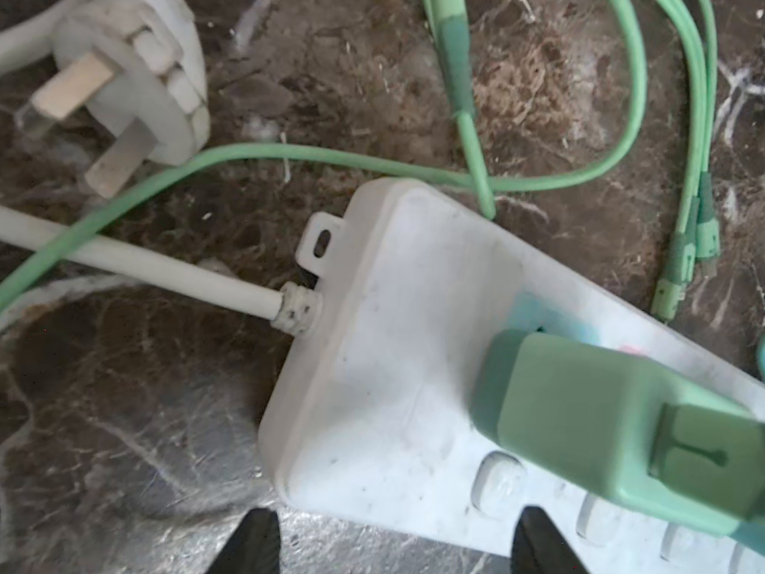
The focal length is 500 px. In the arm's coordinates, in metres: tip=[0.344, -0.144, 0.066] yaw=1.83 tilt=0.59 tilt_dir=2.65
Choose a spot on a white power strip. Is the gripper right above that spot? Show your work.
White power strip: pixel (374, 447)
Going straight down, the gripper lands at: (353, 477)
Error right in the picture ≈ 0.006 m
Error up in the picture ≈ 0.006 m
Picture right, in the arm's axes = (cos(yaw), sin(yaw)) = (cos(1.83), sin(1.83)) = (-0.256, 0.967)
Picture up, in the arm's axes = (-sin(yaw), cos(yaw)) = (-0.967, -0.256)
Move = error right * picture right + error up * picture up = 0.006 * (-0.256, 0.967) + 0.006 * (-0.967, -0.256) = (-0.007, 0.004) m
Target = tip + move = (0.344, -0.144) + (-0.007, 0.004) = (0.337, -0.140) m
Distance to move = sqrt((-0.007)^2 + 0.004^2) = 0.008 m
Lined up (within 0.02 m)? 0.008 < 0.02, so yes
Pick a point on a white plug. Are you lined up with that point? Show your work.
White plug: pixel (128, 49)
Going straight down, the gripper lands at: (353, 477)
Error right in the picture ≈ -0.044 m
Error up in the picture ≈ 0.086 m
Picture right, in the arm's axes = (cos(yaw), sin(yaw)) = (cos(1.83), sin(1.83)) = (-0.256, 0.967)
Picture up, in the arm's axes = (-sin(yaw), cos(yaw)) = (-0.967, -0.256)
Move = error right * picture right + error up * picture up = -0.044 * (-0.256, 0.967) + 0.086 * (-0.967, -0.256) = (-0.072, -0.065) m
Target = tip + move = (0.344, -0.144) + (-0.072, -0.065) = (0.272, -0.209) m
Distance to move = sqrt((-0.072)^2 + (-0.065)^2) = 0.097 m
Lined up (within 0.02 m)? 0.097 >= 0.02, so no
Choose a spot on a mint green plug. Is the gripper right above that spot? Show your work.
Mint green plug: pixel (571, 400)
Going straight down, the gripper lands at: (353, 477)
Error right in the picture ≈ 0.040 m
Error up in the picture ≈ 0.019 m
Picture right, in the arm's axes = (cos(yaw), sin(yaw)) = (cos(1.83), sin(1.83)) = (-0.256, 0.967)
Picture up, in the arm's axes = (-sin(yaw), cos(yaw)) = (-0.967, -0.256)
Move = error right * picture right + error up * picture up = 0.040 * (-0.256, 0.967) + 0.019 * (-0.967, -0.256) = (-0.029, 0.034) m
Target = tip + move = (0.344, -0.144) + (-0.029, 0.034) = (0.315, -0.110) m
Distance to move = sqrt((-0.029)^2 + 0.034^2) = 0.045 m
Lined up (within 0.02 m)? 0.045 >= 0.02, so no
